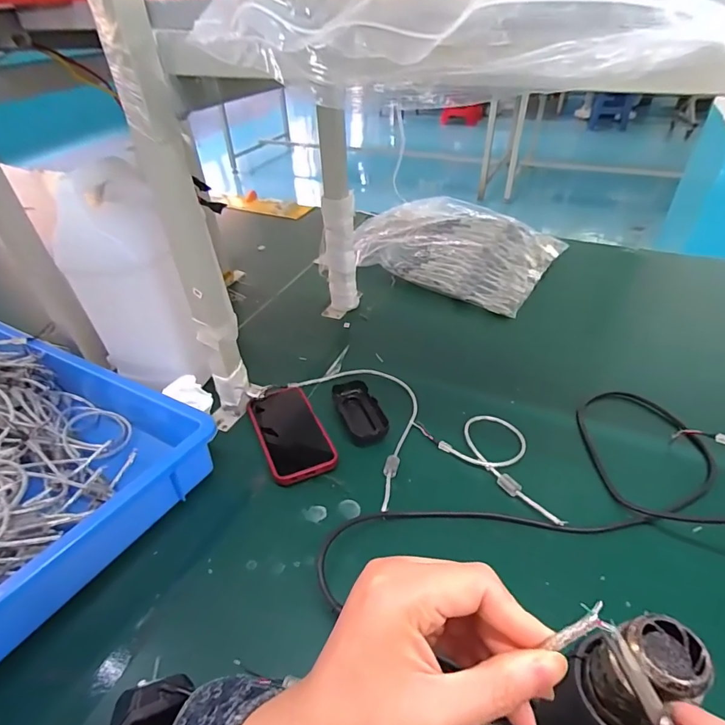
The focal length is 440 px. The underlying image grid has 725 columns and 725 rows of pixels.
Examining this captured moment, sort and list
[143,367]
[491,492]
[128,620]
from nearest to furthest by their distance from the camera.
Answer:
1. [128,620]
2. [491,492]
3. [143,367]

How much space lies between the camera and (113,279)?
0.58m

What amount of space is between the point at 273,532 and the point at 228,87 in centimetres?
46.2

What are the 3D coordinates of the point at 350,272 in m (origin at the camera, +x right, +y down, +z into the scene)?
(-0.022, -0.151, 0.799)

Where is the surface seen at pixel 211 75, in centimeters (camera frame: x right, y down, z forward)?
(-14.3, -26.8, 45.4)

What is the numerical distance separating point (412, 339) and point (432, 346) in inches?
1.51

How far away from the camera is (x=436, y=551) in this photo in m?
0.44

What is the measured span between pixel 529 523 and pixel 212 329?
42.7 cm

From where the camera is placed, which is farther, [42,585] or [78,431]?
[78,431]

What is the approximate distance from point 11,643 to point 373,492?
1.179ft

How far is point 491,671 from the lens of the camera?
155 millimetres

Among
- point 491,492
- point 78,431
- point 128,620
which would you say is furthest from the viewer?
point 78,431

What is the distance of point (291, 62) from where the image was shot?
34.3 centimetres

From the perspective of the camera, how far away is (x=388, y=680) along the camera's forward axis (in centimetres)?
15.3

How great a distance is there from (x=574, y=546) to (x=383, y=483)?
21.5cm

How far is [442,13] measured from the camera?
0.29 meters

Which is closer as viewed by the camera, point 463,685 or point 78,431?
point 463,685

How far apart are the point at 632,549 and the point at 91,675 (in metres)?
0.53

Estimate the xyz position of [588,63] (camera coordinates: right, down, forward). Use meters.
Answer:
(0.129, -0.167, 0.274)

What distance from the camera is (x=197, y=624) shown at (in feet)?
1.30

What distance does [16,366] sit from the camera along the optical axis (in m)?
0.61

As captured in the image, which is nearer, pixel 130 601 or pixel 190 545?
pixel 130 601

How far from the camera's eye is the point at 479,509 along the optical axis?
489 millimetres
